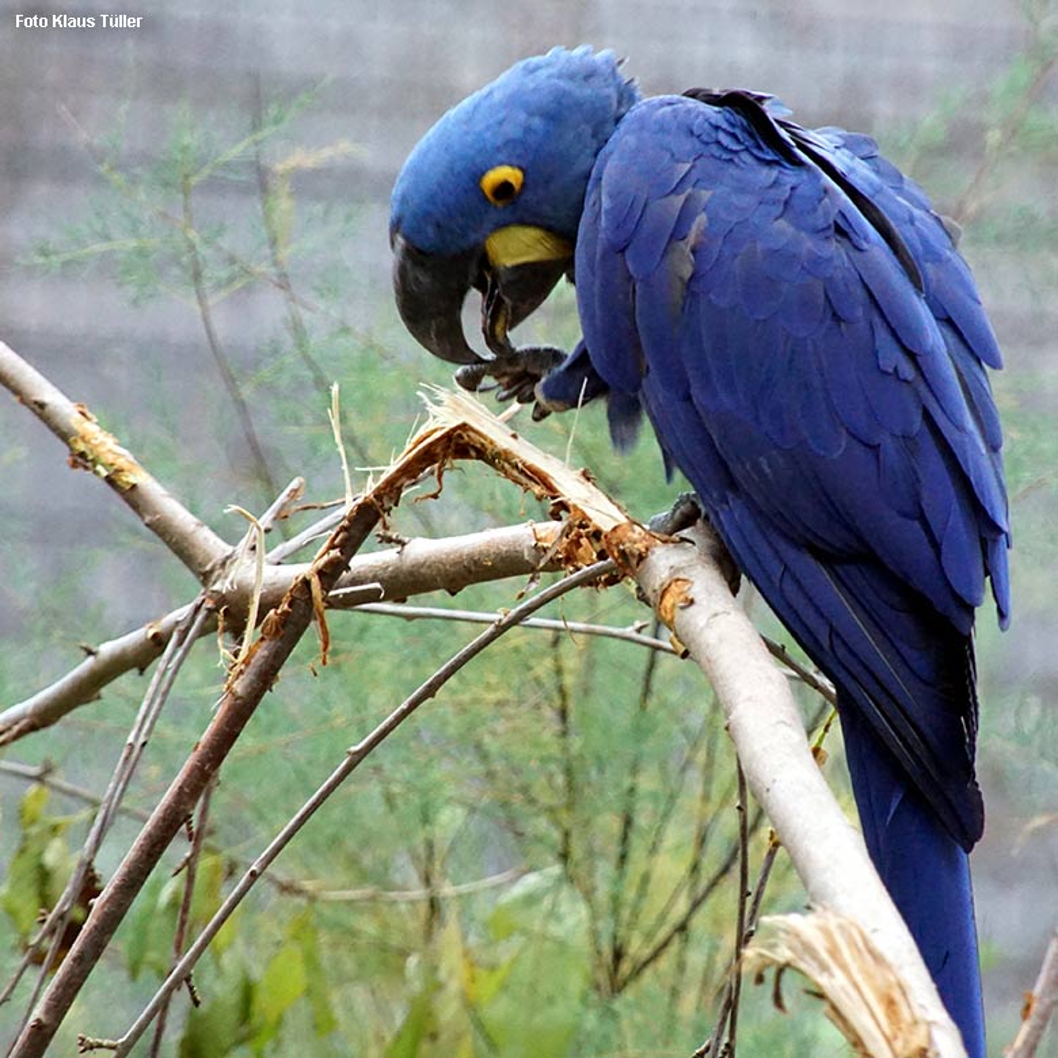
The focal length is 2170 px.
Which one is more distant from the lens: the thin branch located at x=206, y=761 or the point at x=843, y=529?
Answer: the point at x=843, y=529
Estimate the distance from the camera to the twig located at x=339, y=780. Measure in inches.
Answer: about 39.0 inches
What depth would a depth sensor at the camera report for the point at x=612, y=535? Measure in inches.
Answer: about 41.9 inches
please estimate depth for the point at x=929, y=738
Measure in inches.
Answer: about 43.6 inches
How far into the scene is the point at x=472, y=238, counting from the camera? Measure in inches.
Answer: about 53.9 inches
